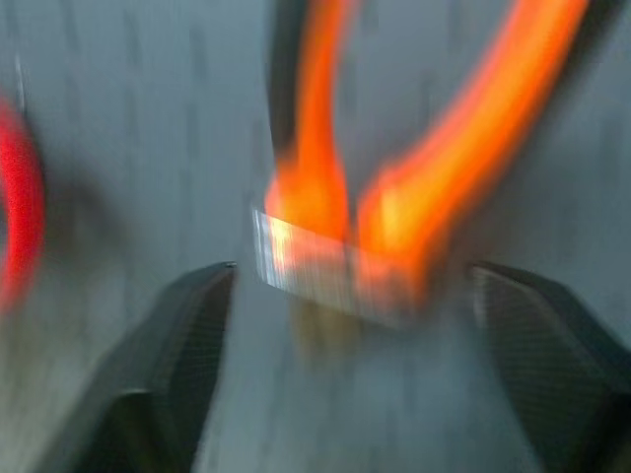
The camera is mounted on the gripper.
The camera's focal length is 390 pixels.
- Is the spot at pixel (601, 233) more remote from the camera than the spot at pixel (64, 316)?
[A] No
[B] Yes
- [A] No
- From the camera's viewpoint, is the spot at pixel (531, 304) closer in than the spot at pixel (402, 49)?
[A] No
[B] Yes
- [B] Yes
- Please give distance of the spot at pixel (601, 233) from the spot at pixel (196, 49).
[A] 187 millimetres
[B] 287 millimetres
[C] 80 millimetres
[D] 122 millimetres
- [D] 122 millimetres
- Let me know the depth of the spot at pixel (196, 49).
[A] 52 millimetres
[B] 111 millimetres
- [B] 111 millimetres
